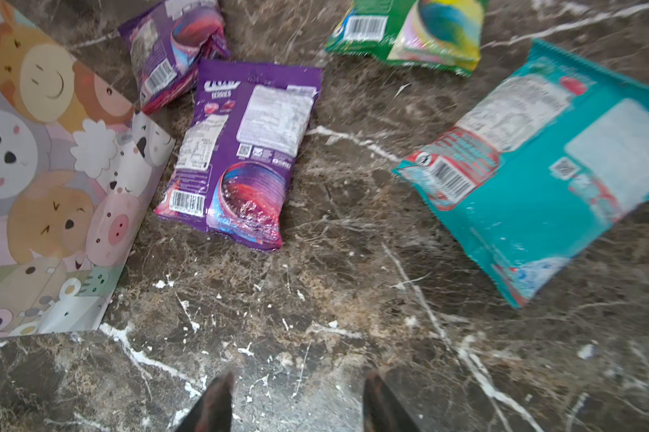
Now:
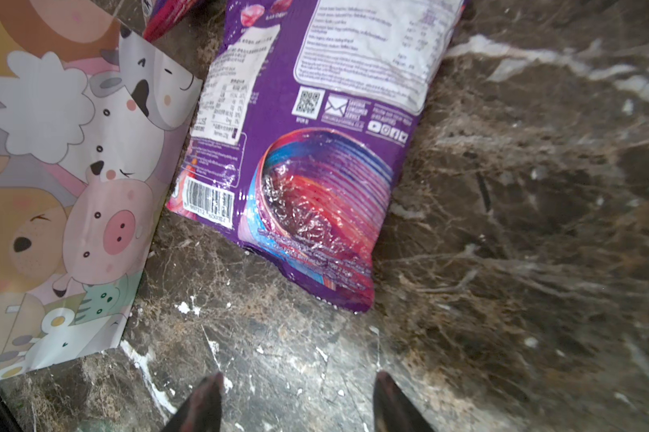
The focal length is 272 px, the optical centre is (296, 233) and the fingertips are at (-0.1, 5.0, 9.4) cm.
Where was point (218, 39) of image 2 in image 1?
[187, 117]
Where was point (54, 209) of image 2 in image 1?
[88, 206]
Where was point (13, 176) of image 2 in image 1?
[74, 182]
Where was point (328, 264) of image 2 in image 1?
[258, 229]
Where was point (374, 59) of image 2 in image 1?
[273, 133]
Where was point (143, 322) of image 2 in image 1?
[123, 304]
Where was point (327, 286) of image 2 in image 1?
[258, 243]
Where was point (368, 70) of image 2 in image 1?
[271, 137]
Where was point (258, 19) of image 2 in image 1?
[215, 110]
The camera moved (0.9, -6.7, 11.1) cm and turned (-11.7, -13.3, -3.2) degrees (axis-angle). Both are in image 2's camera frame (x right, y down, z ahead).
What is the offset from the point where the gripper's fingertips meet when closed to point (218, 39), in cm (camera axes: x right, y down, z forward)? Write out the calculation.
Same point in image 1: (187, 117)
Lens distortion: small
Without the rotation = (187, 117) rotated by (11.7, 13.3, 3.2) degrees = (255, 50)
Shift in x = 255 - 218 = 37 px
Pixels from centre = 255 - 296 = -41 px
Depth = (focal length * move right - pixels from centre * move ahead) / shift = (272 * 0.9 - (-41) * 11.1) / 37 = (244.8 - (-455.1)) / 37 = 699.9 / 37 = 18.9 cm
Right of the camera ≈ -5.4 cm
Down from the camera ≈ -12.7 cm
Offset = (right, down, depth) - fingertips = (-5.4, -12.7, 18.9) - (-0.1, 5.0, 9.4) = (-5.3, -17.7, 9.5) cm
Would the fingertips close on that exact spot? no
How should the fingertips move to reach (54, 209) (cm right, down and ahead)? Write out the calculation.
Same point in image 1: (88, 206)
Lens distortion: small
Without the rotation = (88, 206) rotated by (11.7, 13.3, 3.2) degrees = (171, 146)
Shift in x = 171 - 54 = 117 px
Pixels from centre = 171 - 296 = -125 px
Depth = (focal length * move right - pixels from centre * move ahead) / shift = (272 * 0.9 - (-125) * 11.1) / 117 = (244.8 - (-1387.5)) / 117 = 1632.3 / 117 = 14.0 cm
Right of the camera = (x - centre x) * depth / focal length = (54 - 296) * 14.0 / 272 = -12.5 cm
Down from the camera = (y - centre y) * depth / focal length = (209 - 233) * 14.0 / 272 = -1.2 cm
Offset = (right, down, depth) - fingertips = (-12.5, -1.2, 14.0) - (-0.1, 5.0, 9.4) = (-12.4, -6.2, 4.6) cm
Would the fingertips close on that exact spot? no
